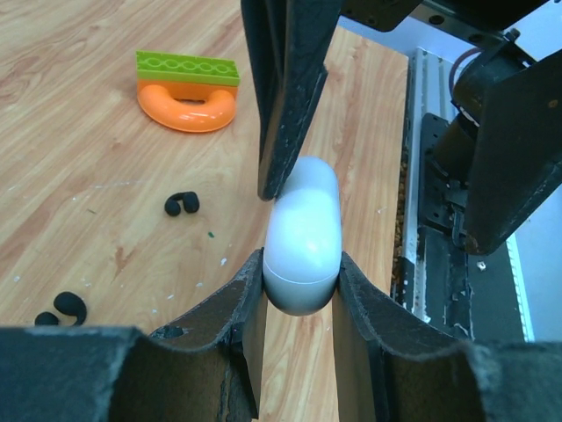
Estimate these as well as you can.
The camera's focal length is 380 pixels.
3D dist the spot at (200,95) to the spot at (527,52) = 12.1 inches
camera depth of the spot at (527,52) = 12.7 inches
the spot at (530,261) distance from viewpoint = 15.1 inches
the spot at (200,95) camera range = 15.2 inches
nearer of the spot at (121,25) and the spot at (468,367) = the spot at (468,367)
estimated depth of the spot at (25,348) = 1.4 inches
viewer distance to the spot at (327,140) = 16.4 inches
